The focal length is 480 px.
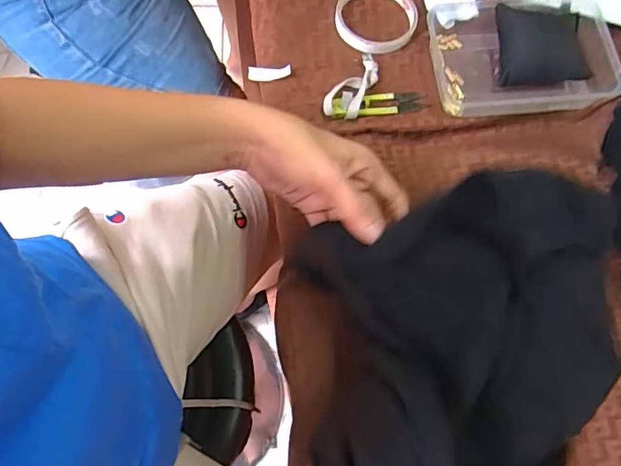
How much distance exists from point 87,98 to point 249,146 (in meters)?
0.125

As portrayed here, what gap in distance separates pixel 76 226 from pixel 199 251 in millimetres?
128

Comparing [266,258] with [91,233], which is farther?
[266,258]

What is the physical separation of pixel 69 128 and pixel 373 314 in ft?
0.852

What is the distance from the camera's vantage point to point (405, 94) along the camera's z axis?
0.485 m

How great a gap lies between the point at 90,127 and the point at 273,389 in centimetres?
79.7

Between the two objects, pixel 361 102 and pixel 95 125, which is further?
pixel 361 102

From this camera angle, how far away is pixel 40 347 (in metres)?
0.271

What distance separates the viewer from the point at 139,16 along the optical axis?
632 mm

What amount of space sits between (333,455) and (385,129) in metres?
0.301

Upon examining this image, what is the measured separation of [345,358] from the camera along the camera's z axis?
41.2cm

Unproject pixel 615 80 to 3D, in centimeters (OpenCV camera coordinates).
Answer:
(30.3, -15.1, 48.9)

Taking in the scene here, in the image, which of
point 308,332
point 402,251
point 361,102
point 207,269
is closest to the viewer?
point 402,251

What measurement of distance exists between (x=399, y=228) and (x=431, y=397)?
117mm

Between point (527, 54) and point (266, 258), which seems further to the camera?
point (266, 258)

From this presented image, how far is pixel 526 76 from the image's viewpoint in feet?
1.599

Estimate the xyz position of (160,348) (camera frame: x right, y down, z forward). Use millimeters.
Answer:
(-156, 120, 490)

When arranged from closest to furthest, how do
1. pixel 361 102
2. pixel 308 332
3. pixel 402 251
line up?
pixel 402 251, pixel 308 332, pixel 361 102

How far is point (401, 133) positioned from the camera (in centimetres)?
47.8

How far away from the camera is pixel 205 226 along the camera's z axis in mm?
541

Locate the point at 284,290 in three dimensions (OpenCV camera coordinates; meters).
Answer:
(-0.024, 0.053, 0.437)

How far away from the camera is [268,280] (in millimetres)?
854

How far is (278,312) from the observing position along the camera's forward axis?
0.441 meters
